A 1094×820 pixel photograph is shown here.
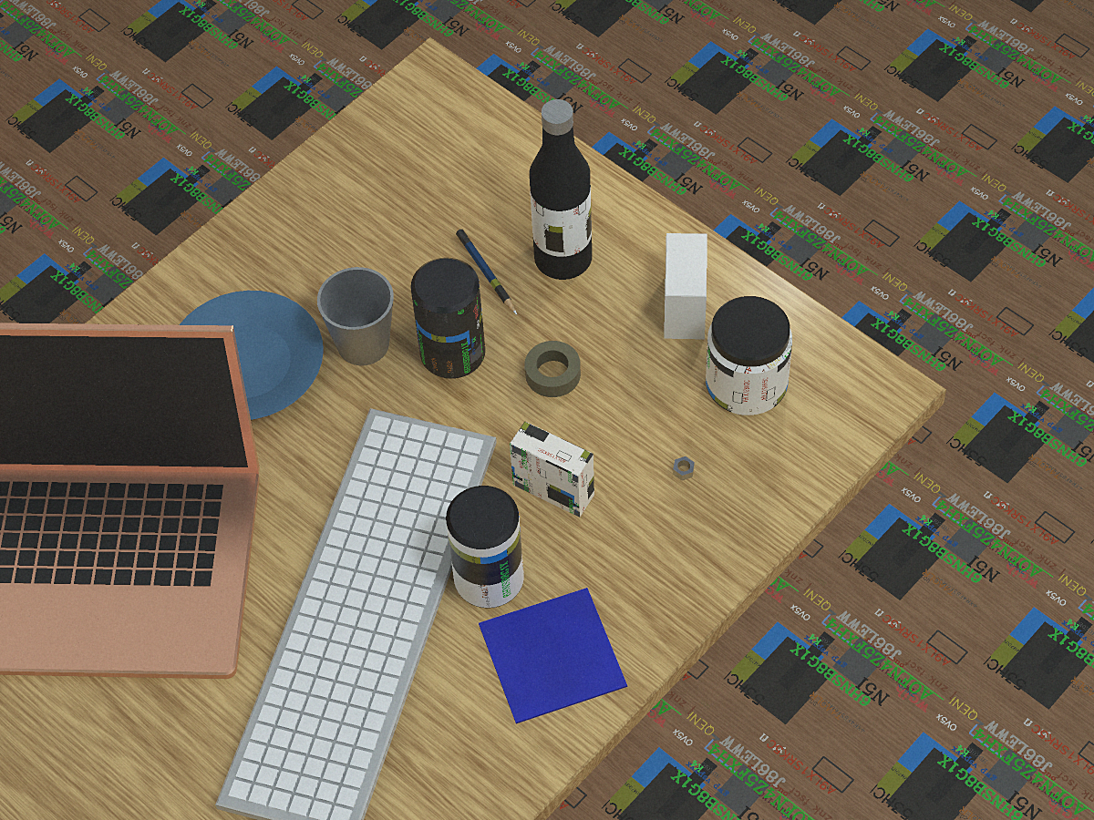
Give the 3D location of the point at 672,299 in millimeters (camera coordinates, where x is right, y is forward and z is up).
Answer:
(123, 2256, 109)

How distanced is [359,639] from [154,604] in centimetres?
20.0

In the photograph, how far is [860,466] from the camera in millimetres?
2227

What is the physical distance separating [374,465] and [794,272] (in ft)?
4.11

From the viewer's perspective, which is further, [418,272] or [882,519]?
[882,519]

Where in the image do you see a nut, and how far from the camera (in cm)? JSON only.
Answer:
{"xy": [681, 463], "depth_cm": 223.0}

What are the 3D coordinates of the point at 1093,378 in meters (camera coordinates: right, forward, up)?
(0.766, 3.221, 0.044)

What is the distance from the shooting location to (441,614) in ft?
7.07

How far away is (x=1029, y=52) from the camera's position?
354.6 centimetres

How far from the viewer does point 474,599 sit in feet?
7.03

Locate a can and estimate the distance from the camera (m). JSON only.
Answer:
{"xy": [448, 317], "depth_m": 2.203}

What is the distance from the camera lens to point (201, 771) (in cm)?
207.6

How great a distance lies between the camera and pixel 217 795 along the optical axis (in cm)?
206.3

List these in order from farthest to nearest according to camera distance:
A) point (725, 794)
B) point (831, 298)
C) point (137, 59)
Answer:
point (137, 59), point (831, 298), point (725, 794)

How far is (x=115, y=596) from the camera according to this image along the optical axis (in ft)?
7.09

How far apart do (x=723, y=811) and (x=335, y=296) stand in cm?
96.6

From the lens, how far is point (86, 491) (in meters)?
2.23

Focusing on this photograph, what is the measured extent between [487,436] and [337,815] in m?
0.41

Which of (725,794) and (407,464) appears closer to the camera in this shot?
(407,464)
